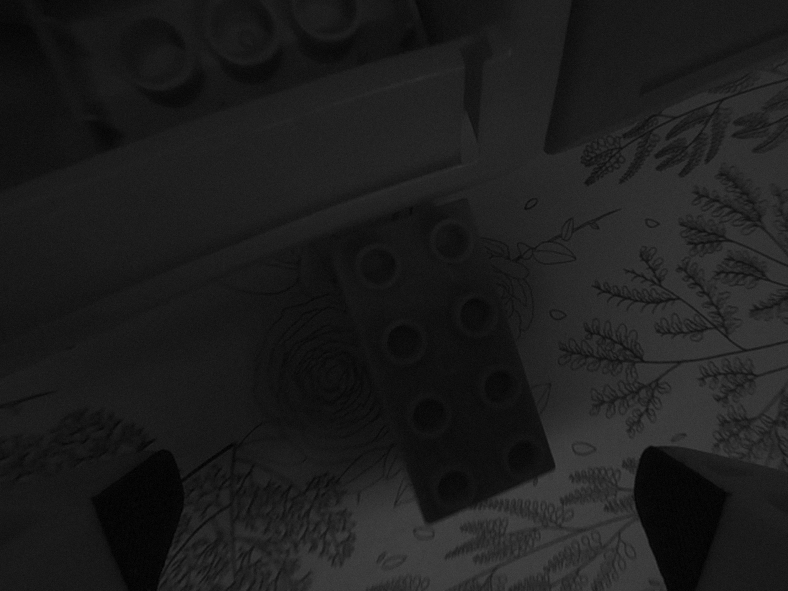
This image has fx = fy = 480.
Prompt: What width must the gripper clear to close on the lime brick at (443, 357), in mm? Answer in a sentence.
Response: Edge to edge, the lime brick at (443, 357) spans 31 mm.

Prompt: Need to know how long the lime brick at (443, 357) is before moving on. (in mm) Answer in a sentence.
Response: The estimated length of the lime brick at (443, 357) is 62 mm.

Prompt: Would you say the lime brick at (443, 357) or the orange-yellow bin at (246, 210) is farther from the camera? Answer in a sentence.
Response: In this photo, of the lime brick at (443, 357) and the orange-yellow bin at (246, 210), the more distant one is the lime brick.

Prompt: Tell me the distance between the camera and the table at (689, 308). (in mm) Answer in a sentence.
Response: In this image, the depth of the table at (689, 308) is roughly 134 mm.

